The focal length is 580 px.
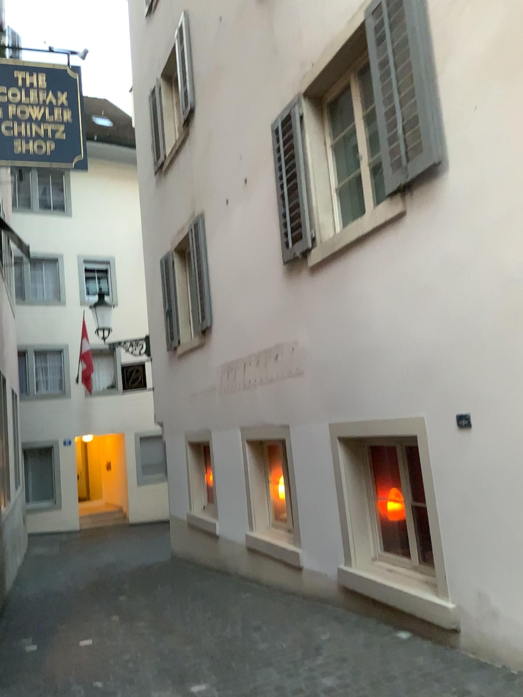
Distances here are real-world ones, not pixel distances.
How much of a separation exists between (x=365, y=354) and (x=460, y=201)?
4.50ft

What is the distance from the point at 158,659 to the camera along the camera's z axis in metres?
4.14

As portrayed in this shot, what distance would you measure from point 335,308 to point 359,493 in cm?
153

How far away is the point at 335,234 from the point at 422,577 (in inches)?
104

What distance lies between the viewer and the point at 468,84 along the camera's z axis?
335 cm

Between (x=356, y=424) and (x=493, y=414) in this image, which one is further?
(x=356, y=424)

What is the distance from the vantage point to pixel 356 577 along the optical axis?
14.8 feet

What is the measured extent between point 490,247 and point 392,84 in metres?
1.40

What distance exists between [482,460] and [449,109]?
210 cm

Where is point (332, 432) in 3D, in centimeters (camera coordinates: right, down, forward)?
(60, 77, 485)

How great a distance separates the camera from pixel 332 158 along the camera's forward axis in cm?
490

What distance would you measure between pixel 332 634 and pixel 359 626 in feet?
0.81

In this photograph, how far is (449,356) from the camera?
141 inches

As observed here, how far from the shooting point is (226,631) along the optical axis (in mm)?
4562

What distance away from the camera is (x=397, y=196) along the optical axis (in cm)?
396

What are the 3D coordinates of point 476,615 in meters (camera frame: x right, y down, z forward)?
(1.27, 1.61, 3.41)

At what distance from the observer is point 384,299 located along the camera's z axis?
4.14 m

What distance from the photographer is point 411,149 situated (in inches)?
147

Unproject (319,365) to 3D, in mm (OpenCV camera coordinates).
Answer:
(492, 201, 4906)
